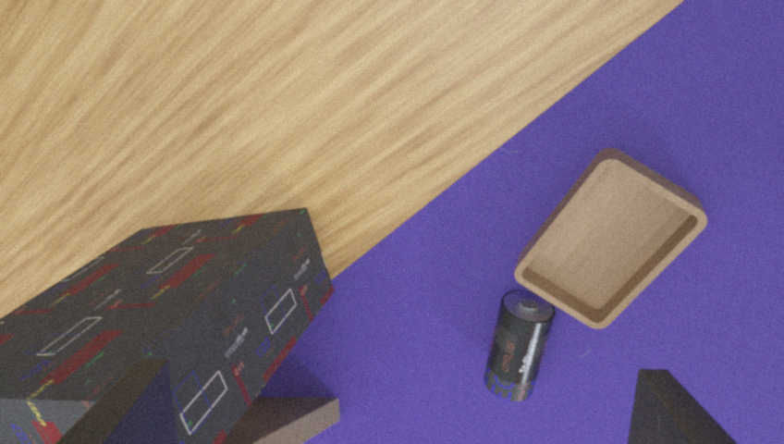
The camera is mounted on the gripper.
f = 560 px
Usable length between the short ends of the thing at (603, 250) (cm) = 6.6cm
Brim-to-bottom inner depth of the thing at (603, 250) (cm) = 1.2cm
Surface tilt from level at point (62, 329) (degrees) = 90°
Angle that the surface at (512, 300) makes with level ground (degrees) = 90°
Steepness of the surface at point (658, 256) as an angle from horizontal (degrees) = 88°
